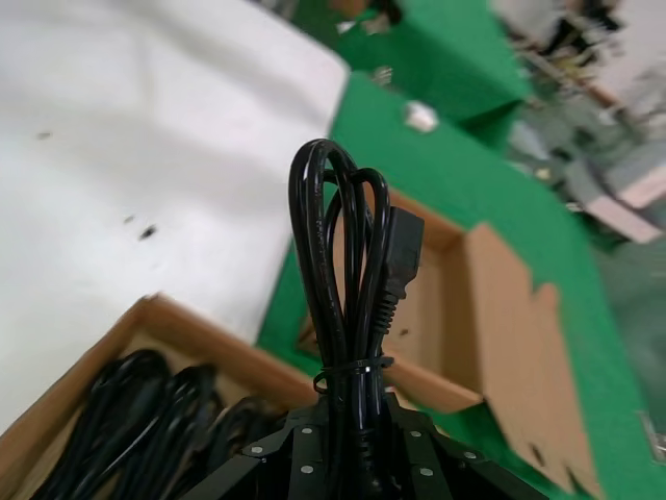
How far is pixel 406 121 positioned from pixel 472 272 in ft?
1.290

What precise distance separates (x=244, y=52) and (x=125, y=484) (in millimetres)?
616

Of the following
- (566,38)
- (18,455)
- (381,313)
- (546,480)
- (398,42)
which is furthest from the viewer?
(566,38)

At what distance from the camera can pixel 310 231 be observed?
0.132 meters

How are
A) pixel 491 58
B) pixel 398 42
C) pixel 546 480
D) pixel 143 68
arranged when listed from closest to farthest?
pixel 546 480 < pixel 143 68 < pixel 398 42 < pixel 491 58

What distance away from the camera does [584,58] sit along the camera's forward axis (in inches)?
194.90

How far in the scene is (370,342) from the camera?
136mm

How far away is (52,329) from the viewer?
0.293 metres

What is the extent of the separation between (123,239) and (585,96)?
21.062 ft

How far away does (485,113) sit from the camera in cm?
133.1

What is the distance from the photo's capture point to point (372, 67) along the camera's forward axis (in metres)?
1.277

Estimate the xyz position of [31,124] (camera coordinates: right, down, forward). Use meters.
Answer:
(-0.289, -0.122, 0.384)

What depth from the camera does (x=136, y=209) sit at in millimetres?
386

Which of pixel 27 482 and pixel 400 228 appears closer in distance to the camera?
pixel 400 228

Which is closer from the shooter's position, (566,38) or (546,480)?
(546,480)

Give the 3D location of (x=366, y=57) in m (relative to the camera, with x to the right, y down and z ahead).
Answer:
(0.098, -0.606, 1.262)

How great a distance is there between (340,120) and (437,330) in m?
0.378

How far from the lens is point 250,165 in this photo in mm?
502

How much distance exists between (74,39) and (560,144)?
4.353 m

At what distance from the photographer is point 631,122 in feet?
18.073

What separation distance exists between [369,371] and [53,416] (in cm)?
21.9

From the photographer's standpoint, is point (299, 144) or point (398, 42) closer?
point (299, 144)

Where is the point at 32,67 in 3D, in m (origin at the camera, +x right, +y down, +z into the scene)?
(-0.318, -0.195, 0.424)
